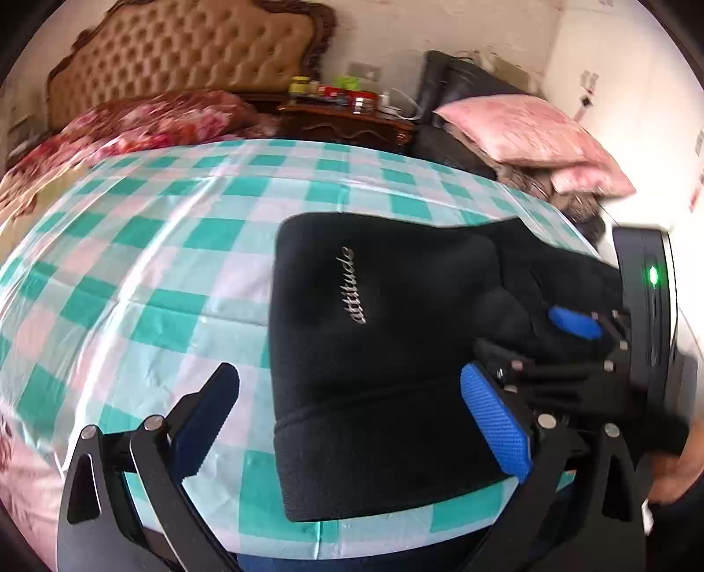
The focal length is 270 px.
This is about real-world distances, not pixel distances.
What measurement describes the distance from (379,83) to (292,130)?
657mm

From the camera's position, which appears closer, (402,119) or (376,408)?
(376,408)

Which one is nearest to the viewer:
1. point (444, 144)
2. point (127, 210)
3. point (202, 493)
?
point (202, 493)

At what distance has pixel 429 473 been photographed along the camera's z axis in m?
0.105

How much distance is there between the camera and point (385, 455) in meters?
0.109

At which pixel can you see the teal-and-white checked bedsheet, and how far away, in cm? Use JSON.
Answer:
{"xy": [154, 264], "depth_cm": 21.6}

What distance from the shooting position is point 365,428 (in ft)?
0.386

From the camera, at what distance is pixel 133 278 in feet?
0.655

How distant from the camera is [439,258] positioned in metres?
0.219

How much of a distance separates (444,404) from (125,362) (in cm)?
22.1

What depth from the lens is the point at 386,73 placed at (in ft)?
3.682

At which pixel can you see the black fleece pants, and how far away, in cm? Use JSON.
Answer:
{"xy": [396, 352], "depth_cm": 15.3}

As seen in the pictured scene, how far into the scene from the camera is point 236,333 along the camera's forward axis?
18.5cm

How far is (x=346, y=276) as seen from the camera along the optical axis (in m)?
0.188

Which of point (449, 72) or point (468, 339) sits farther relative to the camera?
point (449, 72)

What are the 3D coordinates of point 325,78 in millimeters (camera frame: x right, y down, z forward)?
(-139, -1133, 1125)

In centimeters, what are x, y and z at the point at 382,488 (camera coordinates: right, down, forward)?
(1.4, 9.0, 9.8)

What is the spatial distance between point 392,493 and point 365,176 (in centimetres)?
42.5

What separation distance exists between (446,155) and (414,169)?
363 mm
